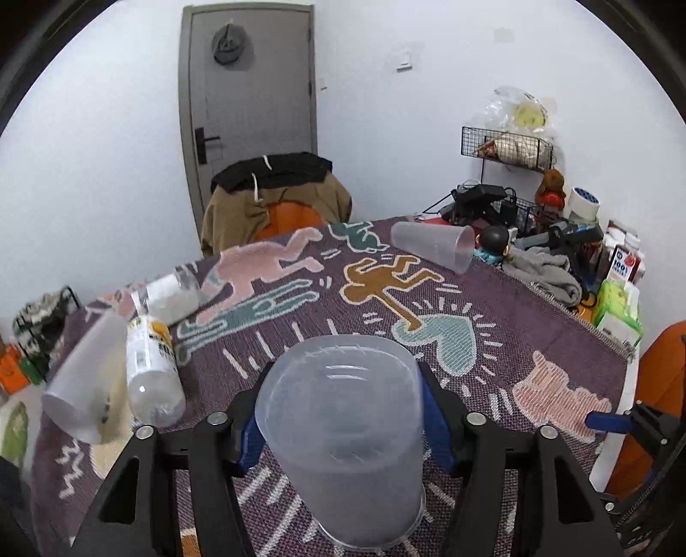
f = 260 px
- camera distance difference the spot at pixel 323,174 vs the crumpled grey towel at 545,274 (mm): 584
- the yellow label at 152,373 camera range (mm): 191
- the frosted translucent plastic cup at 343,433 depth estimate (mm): 70
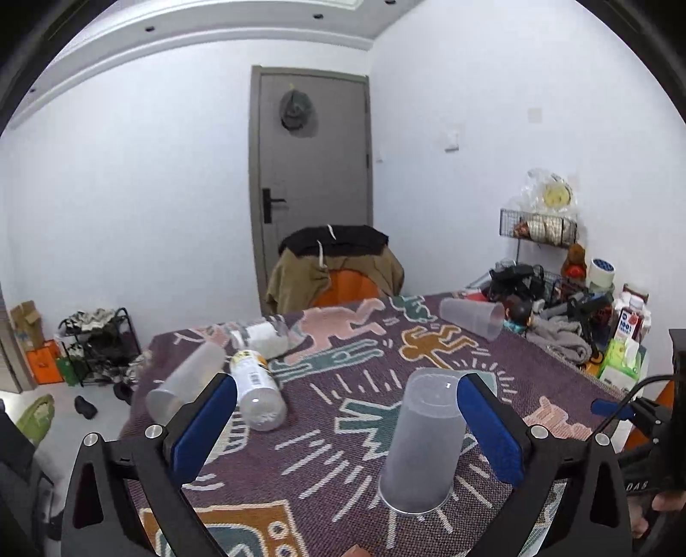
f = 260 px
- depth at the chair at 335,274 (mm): 1215
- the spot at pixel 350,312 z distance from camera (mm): 627
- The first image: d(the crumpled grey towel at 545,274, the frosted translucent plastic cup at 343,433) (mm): 488
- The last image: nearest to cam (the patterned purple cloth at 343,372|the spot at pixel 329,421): spot at pixel 329,421
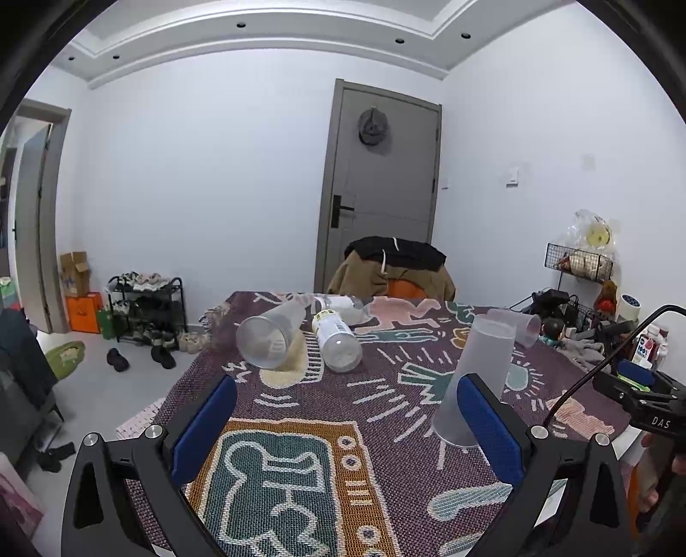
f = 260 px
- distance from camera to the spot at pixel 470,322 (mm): 691
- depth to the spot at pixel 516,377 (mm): 414
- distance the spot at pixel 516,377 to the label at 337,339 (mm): 352
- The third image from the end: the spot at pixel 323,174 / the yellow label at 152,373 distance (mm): 961
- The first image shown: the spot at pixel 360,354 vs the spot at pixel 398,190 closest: spot at pixel 360,354
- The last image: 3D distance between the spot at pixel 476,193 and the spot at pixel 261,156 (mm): 1454
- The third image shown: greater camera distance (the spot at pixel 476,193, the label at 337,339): spot at pixel 476,193
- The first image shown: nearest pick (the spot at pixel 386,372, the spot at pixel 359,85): spot at pixel 386,372
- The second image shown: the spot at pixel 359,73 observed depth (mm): 1485
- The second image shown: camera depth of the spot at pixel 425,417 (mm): 167
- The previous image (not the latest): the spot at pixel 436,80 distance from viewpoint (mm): 982
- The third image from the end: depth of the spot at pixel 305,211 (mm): 1024
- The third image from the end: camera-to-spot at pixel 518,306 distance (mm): 354
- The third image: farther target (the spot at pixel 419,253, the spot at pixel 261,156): spot at pixel 261,156
